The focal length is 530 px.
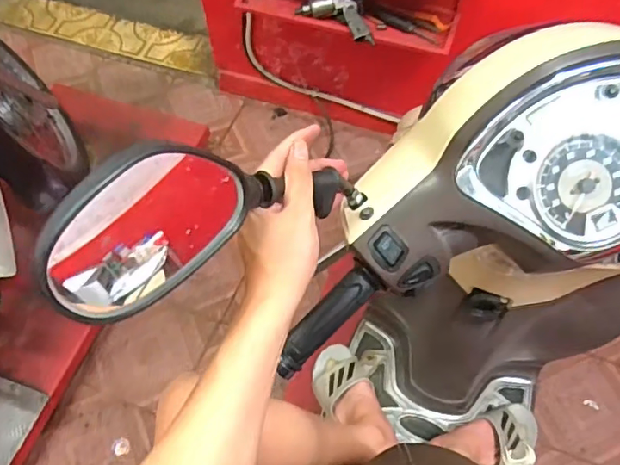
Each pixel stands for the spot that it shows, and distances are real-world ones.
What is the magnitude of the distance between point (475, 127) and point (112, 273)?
20.62 inches

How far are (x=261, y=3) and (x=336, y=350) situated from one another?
102.1 cm

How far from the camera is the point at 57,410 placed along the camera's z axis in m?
1.439

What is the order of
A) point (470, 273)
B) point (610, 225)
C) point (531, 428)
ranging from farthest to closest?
point (531, 428)
point (470, 273)
point (610, 225)

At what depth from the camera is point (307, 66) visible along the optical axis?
1.849 meters

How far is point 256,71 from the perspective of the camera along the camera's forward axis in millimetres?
1942

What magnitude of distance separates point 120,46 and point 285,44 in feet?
2.635

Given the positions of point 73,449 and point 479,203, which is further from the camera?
point 73,449

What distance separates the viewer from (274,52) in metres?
1.862

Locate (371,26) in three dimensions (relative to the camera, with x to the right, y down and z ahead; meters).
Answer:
(0.168, -0.560, 1.460)

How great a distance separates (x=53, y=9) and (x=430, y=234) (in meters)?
2.406

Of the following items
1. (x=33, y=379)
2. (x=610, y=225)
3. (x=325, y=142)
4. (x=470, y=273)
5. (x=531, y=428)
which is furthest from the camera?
(x=325, y=142)

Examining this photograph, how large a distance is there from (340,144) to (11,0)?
1.540 metres

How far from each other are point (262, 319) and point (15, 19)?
2396 millimetres

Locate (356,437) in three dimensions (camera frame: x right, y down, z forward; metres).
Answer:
(0.074, 0.328, 0.843)

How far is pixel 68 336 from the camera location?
4.804 ft

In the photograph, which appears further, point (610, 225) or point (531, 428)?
point (531, 428)

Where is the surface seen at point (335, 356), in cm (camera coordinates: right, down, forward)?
(5.3, 25.8, 110.5)

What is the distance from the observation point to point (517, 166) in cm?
46.3

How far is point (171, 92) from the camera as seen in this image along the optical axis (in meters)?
2.107

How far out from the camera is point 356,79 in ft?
5.827

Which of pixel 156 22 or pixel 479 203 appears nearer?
pixel 479 203

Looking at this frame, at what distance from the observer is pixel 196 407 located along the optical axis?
35.8 cm
